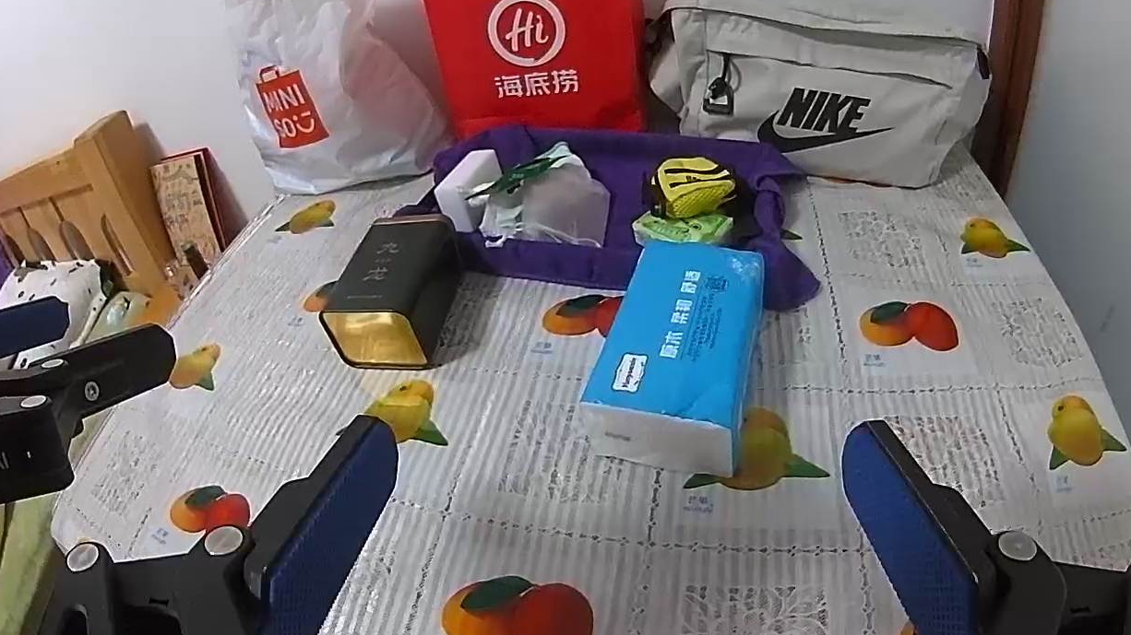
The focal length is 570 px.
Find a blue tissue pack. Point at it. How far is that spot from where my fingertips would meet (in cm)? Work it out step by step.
Where the fingertips would meet: pixel (625, 421), depth ≈ 12.9 cm
Blue tissue pack: pixel (667, 384), depth ≈ 31.3 cm
Forward = object depth − fingertip depth = 31.3 − 12.9 = 18.4 cm
Right of the fingertips ≈ 2.5 cm
Down from the fingertips ≈ 3.1 cm
Distance = √(forward² + right² + down²) = √(18.4² + 2.5² + 3.1²) = 18.8 cm
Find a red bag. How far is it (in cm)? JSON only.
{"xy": [534, 9], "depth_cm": 55.4}
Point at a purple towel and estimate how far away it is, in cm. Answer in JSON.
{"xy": [616, 159], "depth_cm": 61.7}
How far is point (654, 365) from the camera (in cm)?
32.3
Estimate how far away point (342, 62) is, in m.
0.522
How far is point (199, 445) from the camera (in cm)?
35.2
